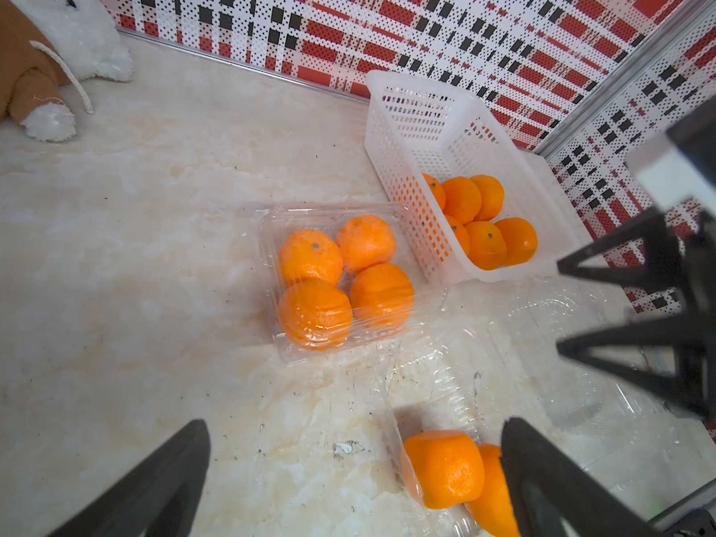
> The container seen at (283, 220) doesn't move. Which way, right or left, does the white basket seen at (432, 131) need to travel in the image to reach it?
Left
> Which is it for the white basket seen at (432, 131) to reach the orange seen at (444, 453): farther from the camera, or closer to it?
Closer
> If the robot picked up the container seen at (283, 220) and carried it over to the orange seen at (444, 453), would it move up or down in the image?
Down
> Considering only the vertical axis of the image, is the orange seen at (444, 453) down or up from the small round bright-orange fruit seen at (366, 236)?
Down
> which direction does the container seen at (283, 220) need to be dragged to reach the orange seen at (444, 453), right or left?
Right
> Which is true of the white basket seen at (432, 131) compared with the container seen at (283, 220): it is farther from the camera, or it is closer to the camera?
Farther
